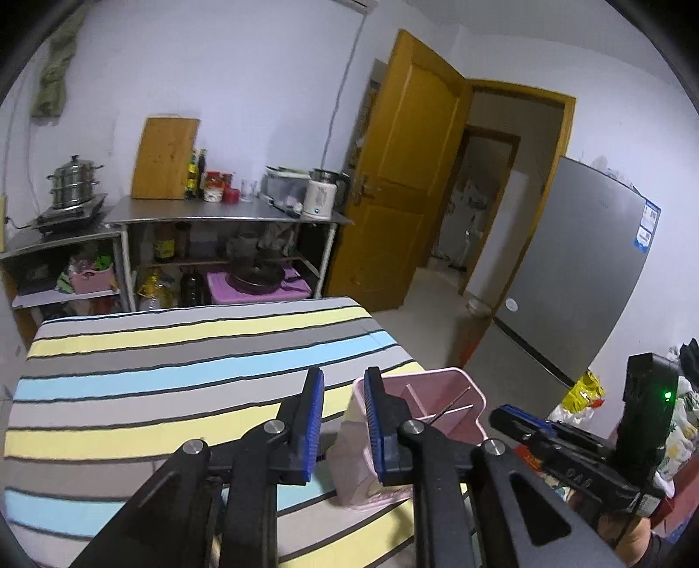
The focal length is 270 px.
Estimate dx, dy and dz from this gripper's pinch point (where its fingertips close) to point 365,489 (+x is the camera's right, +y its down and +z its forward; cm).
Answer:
(2.0, 14.7, 8.9)

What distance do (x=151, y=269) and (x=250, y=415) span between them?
4.306 feet

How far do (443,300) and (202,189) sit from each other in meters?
2.42

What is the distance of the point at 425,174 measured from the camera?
1.60m

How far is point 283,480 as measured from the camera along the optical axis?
0.06 metres

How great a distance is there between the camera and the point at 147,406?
0.27 m

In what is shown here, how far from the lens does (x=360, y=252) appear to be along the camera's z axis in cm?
165.9

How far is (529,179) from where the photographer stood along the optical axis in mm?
2053

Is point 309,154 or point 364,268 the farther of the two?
point 364,268

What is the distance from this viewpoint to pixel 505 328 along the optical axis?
100.3cm

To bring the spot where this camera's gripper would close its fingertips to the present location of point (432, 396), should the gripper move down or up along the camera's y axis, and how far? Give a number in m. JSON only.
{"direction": "down", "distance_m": 0.078}

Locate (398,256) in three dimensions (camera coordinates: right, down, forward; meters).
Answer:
(0.380, -0.353, 1.905)

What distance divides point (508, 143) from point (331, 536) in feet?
11.07

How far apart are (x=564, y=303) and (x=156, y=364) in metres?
1.22

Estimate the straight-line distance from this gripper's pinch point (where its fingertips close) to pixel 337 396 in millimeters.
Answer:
289

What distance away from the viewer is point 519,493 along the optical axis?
0.160ft

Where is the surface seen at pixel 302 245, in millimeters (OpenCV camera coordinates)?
(-282, -382, 1670)

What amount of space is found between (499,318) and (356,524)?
1043 mm

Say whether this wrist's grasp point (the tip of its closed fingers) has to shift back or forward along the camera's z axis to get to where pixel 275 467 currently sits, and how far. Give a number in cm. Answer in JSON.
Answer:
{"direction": "back", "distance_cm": 6.9}

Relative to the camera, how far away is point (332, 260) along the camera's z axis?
1.60m

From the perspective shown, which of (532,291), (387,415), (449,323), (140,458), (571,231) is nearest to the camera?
(387,415)

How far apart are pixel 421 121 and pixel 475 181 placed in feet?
8.19

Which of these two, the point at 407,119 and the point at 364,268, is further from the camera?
the point at 364,268

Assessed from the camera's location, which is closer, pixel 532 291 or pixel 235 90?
pixel 532 291

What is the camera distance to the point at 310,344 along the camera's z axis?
493mm

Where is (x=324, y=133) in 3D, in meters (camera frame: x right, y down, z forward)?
(-0.137, -1.075, 1.425)

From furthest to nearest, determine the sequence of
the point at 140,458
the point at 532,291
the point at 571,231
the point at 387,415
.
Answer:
the point at 532,291, the point at 571,231, the point at 140,458, the point at 387,415
